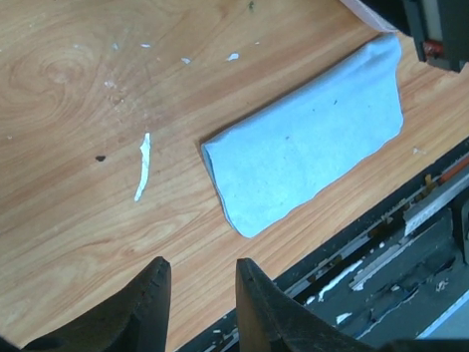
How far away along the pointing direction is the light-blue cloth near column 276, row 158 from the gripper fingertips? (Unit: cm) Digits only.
10.0

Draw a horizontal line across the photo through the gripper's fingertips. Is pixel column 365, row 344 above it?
no

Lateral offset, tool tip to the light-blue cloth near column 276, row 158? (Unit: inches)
1.6 to the right

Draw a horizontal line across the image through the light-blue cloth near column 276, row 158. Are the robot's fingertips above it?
no

